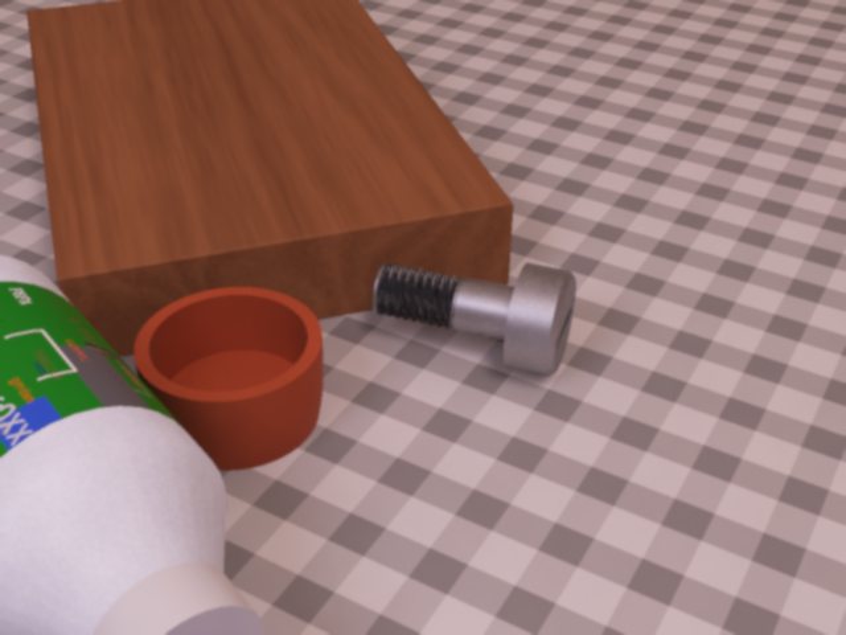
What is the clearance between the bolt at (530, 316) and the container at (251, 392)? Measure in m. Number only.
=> 0.023
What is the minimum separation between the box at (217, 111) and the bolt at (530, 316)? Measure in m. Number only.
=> 0.004
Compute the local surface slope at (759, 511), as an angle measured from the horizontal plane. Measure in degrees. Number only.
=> 0
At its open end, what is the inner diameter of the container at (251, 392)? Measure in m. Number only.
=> 0.041
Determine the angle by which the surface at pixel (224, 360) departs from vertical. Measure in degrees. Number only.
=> 90
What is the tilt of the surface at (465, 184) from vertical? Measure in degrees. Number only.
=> 90
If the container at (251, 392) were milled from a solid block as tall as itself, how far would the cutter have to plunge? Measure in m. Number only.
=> 0.019
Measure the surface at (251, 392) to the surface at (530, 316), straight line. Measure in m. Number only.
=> 0.078
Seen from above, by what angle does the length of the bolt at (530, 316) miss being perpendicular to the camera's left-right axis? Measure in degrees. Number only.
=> 72
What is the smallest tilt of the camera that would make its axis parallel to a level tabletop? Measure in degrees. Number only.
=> 37
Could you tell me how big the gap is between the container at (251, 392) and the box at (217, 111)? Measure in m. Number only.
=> 0.010
